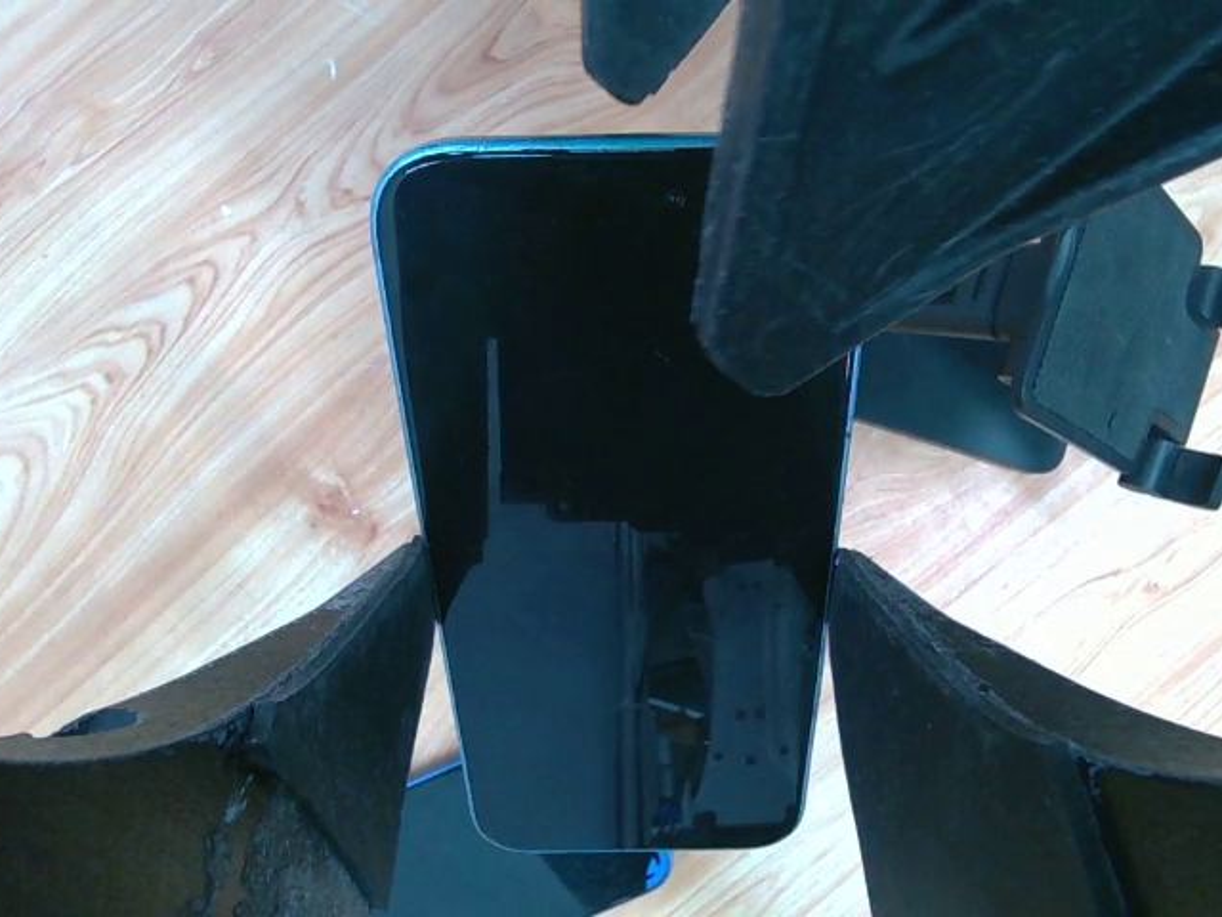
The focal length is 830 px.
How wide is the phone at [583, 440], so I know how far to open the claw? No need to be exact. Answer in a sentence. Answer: In reality, the phone at [583, 440] is 0.07 m wide.
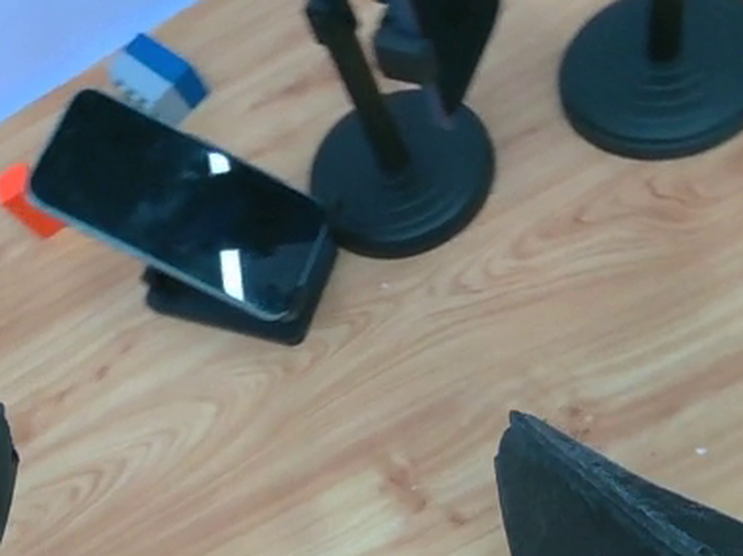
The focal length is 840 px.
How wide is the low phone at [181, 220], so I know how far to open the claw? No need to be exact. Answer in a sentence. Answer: In reality, the low phone at [181, 220] is 0.07 m wide.
